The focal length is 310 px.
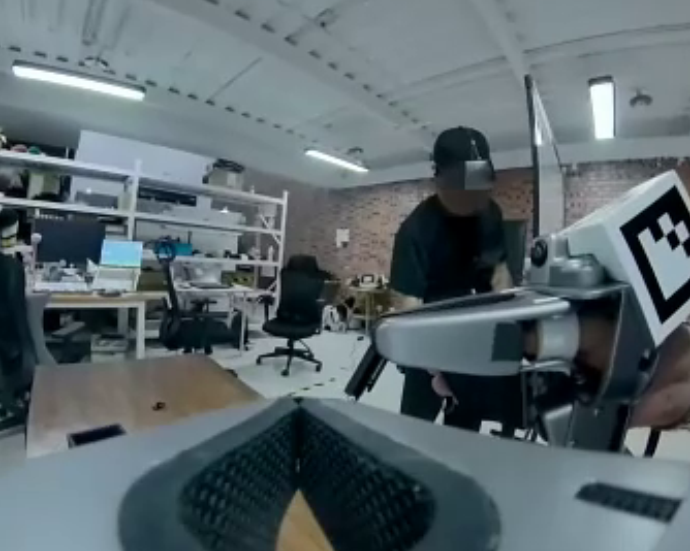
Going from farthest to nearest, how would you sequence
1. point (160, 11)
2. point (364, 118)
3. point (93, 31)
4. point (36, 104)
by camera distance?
point (364, 118) → point (36, 104) → point (93, 31) → point (160, 11)

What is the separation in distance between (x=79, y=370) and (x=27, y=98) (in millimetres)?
3480

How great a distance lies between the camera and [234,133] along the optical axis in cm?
390.6

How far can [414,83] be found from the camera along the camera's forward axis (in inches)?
112.09

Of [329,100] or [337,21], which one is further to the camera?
[329,100]

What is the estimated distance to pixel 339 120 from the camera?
12.636 feet

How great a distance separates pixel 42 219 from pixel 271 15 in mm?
2476

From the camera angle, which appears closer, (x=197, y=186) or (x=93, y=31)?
(x=93, y=31)

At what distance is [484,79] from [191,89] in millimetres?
3132

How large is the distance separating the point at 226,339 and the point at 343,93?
100.80 inches

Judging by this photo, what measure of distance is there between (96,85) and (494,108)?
13.173ft

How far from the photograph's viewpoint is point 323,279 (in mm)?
3424

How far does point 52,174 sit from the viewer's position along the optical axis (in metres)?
2.229

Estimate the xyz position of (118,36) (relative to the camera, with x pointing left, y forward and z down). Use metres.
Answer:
(1.882, 1.805, -2.084)

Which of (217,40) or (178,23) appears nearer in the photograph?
(178,23)

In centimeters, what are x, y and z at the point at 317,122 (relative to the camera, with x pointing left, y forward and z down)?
(33.7, 393.7, -207.7)

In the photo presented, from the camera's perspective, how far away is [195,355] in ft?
3.568

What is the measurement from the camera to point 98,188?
3555 millimetres

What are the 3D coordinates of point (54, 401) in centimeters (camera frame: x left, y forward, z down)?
(71.6, 56.1, 34.0)

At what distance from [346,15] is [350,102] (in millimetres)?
1079

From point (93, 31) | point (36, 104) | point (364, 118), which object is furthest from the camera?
point (364, 118)

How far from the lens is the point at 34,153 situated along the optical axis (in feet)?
6.193

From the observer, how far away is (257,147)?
431.6cm
